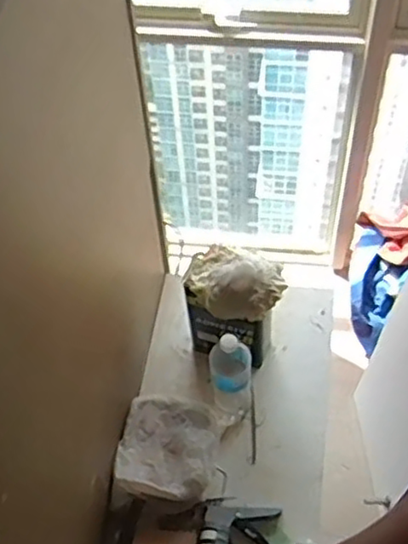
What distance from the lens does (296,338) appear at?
145.9 centimetres

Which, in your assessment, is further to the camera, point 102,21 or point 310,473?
point 310,473

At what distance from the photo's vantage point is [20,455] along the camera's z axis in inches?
43.38

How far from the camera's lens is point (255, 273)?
1.247 metres

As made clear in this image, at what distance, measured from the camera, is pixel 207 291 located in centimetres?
125.7

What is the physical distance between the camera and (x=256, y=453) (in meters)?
1.312

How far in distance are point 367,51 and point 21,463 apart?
143.2 centimetres

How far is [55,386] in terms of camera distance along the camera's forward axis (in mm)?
1203

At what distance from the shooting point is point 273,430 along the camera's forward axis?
1351 millimetres

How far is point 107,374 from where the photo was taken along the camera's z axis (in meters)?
1.312

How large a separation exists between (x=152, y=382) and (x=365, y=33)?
111.2 centimetres

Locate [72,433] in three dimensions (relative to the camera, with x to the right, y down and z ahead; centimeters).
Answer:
(-23.8, 29.4, 119.7)

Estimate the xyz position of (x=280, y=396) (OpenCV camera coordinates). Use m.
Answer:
(0.163, 0.266, 1.406)

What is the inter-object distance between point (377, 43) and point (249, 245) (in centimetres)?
90.4

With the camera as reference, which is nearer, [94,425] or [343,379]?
[94,425]

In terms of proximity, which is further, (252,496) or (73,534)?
(252,496)

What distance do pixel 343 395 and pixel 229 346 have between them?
1221 mm

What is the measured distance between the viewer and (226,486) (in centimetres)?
125.2

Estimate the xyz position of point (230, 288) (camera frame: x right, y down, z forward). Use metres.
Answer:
(0.049, 0.033, 1.244)

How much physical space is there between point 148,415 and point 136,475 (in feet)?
0.417

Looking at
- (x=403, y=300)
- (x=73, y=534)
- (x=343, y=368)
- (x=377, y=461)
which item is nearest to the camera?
(x=73, y=534)

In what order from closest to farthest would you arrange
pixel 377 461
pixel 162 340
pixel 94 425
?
1. pixel 94 425
2. pixel 162 340
3. pixel 377 461

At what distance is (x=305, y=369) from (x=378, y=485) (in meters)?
0.635
